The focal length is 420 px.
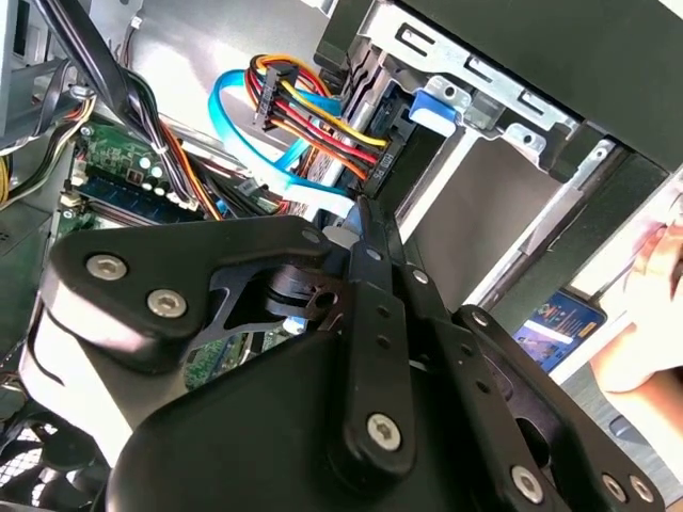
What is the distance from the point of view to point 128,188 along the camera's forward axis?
307mm

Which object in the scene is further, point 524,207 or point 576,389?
point 576,389

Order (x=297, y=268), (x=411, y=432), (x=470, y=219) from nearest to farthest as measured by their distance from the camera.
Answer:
1. (x=411, y=432)
2. (x=297, y=268)
3. (x=470, y=219)

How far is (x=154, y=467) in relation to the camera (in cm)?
5.3

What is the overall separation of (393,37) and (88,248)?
0.103 metres

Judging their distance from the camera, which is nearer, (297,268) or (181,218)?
(297,268)

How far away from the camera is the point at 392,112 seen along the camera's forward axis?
159mm

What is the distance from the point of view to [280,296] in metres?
0.114

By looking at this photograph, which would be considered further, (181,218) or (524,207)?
(181,218)

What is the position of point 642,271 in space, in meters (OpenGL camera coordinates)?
(0.261, -0.016, -0.360)

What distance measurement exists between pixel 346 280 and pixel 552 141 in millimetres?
100

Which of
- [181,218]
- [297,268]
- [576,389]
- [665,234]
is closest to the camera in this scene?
[297,268]

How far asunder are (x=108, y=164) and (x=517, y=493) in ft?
1.071

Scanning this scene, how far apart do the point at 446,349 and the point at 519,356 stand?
2.9 centimetres

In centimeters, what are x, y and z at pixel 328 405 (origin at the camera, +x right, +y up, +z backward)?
(-0.2, -2.6, -7.2)

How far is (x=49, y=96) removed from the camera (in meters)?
0.217

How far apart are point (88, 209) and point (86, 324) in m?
0.288

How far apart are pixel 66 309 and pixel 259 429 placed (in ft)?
0.123

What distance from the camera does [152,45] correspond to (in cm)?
27.8

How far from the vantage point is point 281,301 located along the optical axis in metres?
0.114

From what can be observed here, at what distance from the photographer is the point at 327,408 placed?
72 millimetres

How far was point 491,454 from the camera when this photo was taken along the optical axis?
6.7 cm

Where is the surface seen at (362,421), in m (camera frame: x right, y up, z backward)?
(0.003, -0.026, -0.064)
